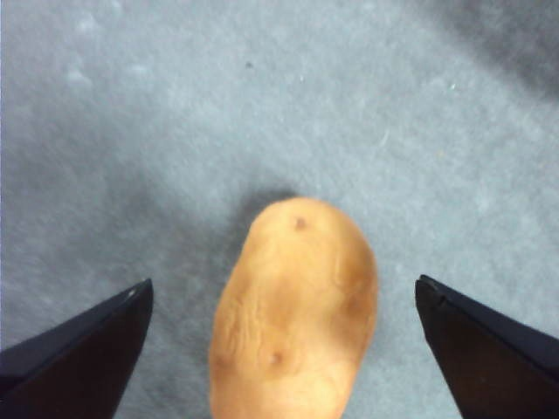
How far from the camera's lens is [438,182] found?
20.8 centimetres

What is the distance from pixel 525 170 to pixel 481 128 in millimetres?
31

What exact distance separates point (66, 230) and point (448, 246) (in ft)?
0.621

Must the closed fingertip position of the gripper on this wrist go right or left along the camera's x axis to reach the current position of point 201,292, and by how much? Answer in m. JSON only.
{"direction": "left", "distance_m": 0.041}

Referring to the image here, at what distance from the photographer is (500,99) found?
22.0cm

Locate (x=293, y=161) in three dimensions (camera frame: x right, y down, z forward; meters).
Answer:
(0.004, -0.025, 0.208)

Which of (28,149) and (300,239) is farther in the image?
(28,149)

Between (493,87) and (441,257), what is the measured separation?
0.334 ft

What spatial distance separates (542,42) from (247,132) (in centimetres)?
17.9

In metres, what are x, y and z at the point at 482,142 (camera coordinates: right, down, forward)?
(0.105, -0.036, 0.214)

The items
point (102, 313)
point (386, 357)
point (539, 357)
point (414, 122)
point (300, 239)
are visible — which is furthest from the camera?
point (414, 122)

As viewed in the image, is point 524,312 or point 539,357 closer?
point 539,357

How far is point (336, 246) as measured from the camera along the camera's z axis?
15.2 centimetres

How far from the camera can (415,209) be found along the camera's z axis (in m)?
0.204

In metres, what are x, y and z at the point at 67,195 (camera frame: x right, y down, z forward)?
(-0.110, -0.008, 0.200)

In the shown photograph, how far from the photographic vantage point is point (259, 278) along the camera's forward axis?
0.474 feet

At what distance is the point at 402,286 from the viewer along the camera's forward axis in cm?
19.4

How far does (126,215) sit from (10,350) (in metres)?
0.118

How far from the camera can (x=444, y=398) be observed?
0.182 meters

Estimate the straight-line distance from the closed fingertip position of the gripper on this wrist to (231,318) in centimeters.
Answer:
2.4

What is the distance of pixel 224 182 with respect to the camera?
8.05 inches

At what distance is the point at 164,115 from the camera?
0.697 ft

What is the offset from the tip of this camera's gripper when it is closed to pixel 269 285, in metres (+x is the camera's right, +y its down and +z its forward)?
(-0.006, 0.000, 0.009)

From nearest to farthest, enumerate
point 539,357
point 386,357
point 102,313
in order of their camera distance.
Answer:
1. point 539,357
2. point 102,313
3. point 386,357

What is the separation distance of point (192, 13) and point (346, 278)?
178 mm

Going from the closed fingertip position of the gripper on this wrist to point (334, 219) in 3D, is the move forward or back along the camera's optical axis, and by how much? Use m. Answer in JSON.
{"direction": "forward", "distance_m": 0.033}

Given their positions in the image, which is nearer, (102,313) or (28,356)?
(28,356)
